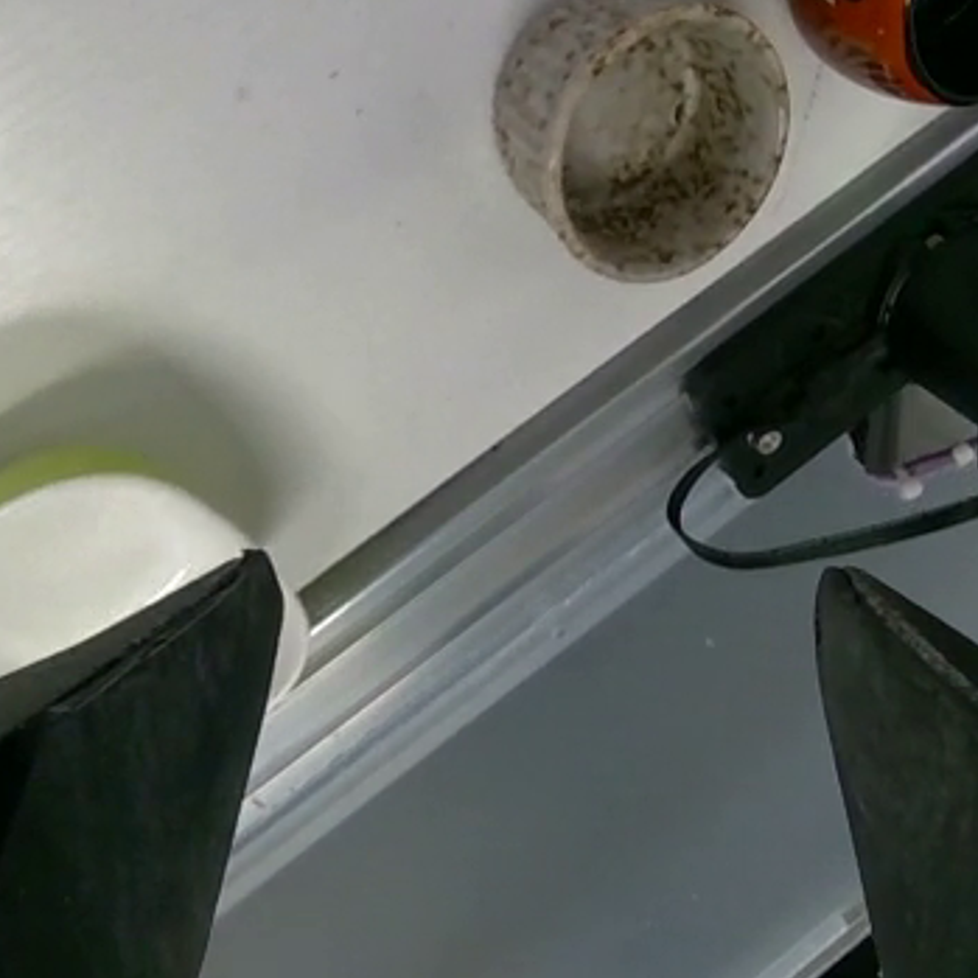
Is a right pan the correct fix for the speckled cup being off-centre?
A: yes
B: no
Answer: A: yes
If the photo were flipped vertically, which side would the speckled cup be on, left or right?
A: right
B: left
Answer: A: right
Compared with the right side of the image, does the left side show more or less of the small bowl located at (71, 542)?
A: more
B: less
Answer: A: more
